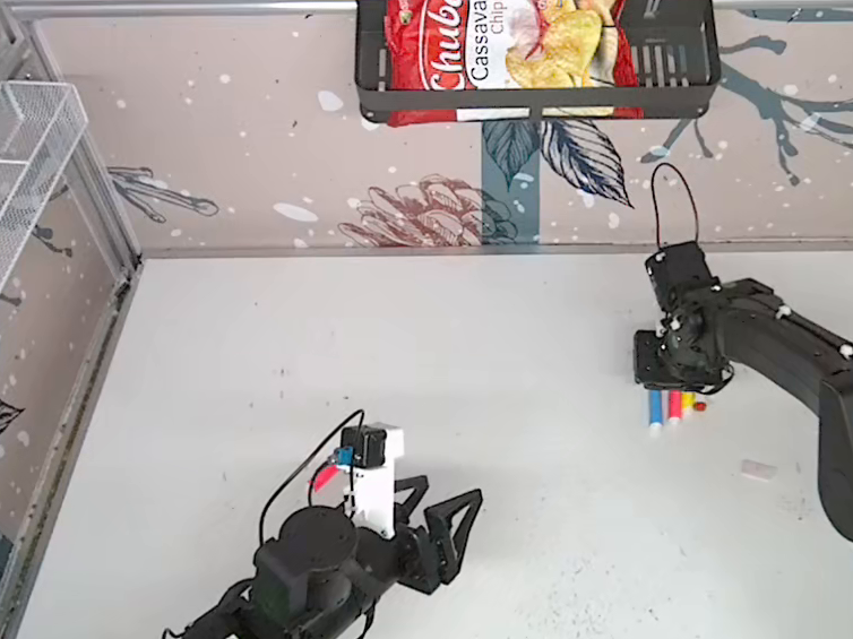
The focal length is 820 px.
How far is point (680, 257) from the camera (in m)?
0.886
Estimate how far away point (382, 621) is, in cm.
88.5
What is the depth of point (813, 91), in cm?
108.8
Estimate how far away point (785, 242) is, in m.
1.273
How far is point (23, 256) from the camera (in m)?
0.814
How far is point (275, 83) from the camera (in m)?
1.073
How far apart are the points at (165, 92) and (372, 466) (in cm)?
67.0
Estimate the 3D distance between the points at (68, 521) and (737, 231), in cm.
100.5
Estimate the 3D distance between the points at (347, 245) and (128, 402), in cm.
39.1
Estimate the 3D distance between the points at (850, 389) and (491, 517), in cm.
47.4
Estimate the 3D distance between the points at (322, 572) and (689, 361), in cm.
47.9
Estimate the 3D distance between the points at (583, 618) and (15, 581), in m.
0.664
